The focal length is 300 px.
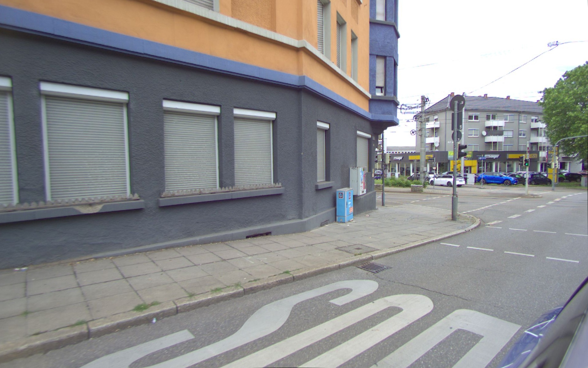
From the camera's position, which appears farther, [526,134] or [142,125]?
[526,134]

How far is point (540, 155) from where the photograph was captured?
5519 centimetres

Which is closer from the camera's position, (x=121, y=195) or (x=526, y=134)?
(x=121, y=195)

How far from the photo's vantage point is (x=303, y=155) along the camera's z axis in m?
7.88

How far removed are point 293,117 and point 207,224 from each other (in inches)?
130

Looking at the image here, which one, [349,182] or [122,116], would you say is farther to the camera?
[349,182]

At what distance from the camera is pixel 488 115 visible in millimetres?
57160

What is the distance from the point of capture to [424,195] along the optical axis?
23.5 meters

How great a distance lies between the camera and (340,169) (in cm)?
1048

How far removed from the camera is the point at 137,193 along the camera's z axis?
5.38 m

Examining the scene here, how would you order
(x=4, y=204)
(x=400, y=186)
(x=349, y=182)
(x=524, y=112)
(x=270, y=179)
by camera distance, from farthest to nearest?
(x=524, y=112)
(x=400, y=186)
(x=349, y=182)
(x=270, y=179)
(x=4, y=204)

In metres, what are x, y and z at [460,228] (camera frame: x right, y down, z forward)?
(5.29, 1.43, 9.46)

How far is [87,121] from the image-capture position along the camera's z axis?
503 centimetres

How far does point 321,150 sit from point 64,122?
21.0 ft

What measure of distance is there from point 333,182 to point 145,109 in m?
5.92

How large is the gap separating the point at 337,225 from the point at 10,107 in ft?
24.5

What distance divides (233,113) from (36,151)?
3412 millimetres

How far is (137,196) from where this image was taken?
5.36m

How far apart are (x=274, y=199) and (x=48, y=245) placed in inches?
171

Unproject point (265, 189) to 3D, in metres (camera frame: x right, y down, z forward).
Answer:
(-0.58, 0.21, 7.14)

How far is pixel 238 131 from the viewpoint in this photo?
6.91m

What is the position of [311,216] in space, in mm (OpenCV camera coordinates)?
(591, 945, 8240)

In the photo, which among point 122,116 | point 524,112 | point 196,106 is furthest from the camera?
point 524,112
